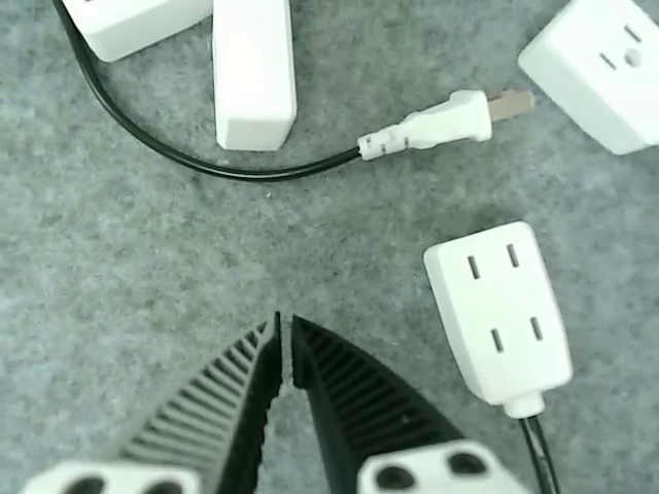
Estimate, in the real 3D scene, the distance from pixel <598, 376> to pixel <596, 402>.
=> 1.0 cm.
Estimate the camera's range to pixel <286, 478>.
=> 16.3 cm.
So how far away from us is pixel <64, 36> in this picture?
=> 16.7 cm.
Camera-to-pixel <596, 402> range?
=> 17.7 cm.
how far away is pixel <161, 267> from the camera in this shot
=> 16.7 cm.
Next, the distance between pixel <64, 36> and pixel <286, 478>.
=> 17.5 cm.
Depth reading at pixel <31, 83>?
=> 16.6 cm.
